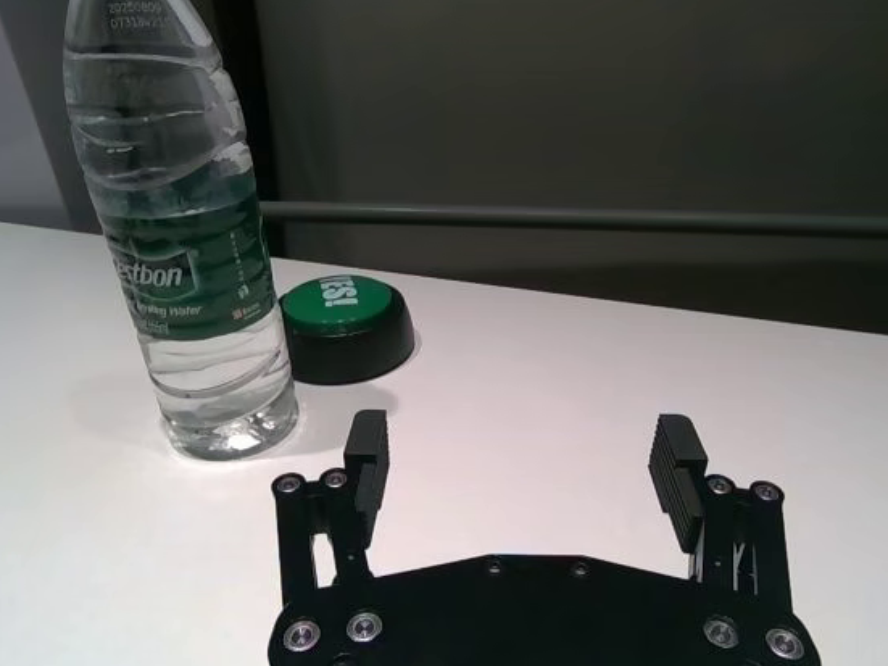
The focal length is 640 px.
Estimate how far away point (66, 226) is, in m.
0.586
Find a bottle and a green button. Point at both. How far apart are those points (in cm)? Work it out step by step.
Bottle: pixel (155, 112), depth ≈ 21.3 cm
Green button: pixel (337, 303), depth ≈ 35.2 cm
Offset in the image plane ≈ 6.3 cm
Depth offset = 35.2 − 21.3 = 13.9 cm
Distance = √(offset in the image plane² + depth offset²) = √(6.3² + 13.9²) = 15.3 cm
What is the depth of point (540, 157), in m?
0.853
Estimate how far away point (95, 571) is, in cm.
23.6
